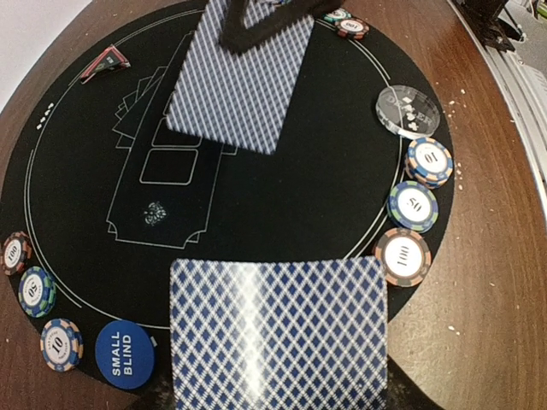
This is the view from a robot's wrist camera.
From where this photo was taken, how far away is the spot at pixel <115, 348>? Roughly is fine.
0.16 m
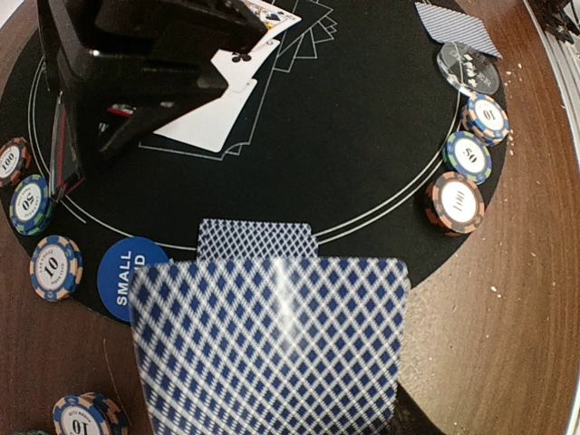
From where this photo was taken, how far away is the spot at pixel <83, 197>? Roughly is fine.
0.16 m
